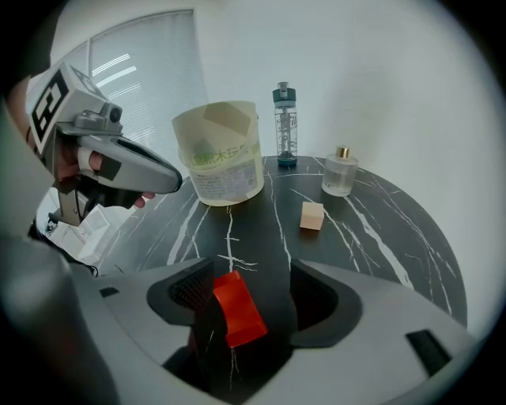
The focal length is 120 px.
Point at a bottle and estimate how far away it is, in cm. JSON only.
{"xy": [341, 166], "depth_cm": 19.1}
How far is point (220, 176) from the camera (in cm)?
20.5
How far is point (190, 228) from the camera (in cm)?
20.1
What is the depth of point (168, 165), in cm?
11.1
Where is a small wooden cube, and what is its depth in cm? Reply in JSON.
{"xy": [311, 220], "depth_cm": 15.7}
